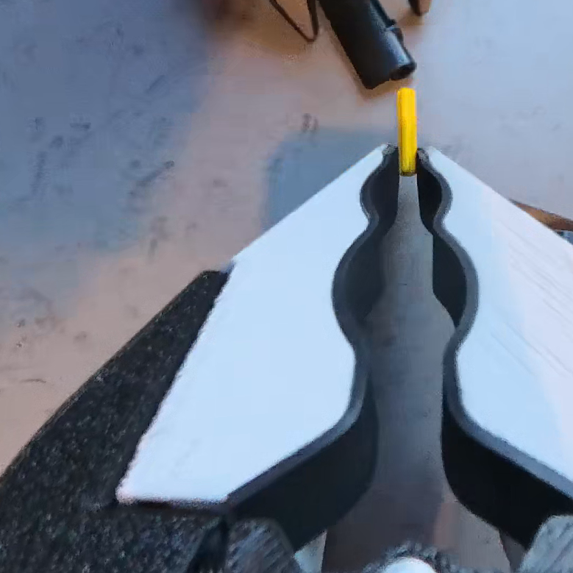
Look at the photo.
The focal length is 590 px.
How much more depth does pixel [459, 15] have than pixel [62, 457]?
Estimated 3.2 in.
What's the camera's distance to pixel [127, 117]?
About 6.7 in.
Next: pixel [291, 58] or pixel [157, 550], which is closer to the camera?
Looks like pixel [157, 550].
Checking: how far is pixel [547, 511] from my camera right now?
Around 2.6 in.
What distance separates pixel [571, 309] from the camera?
I'd estimate 3.2 in.
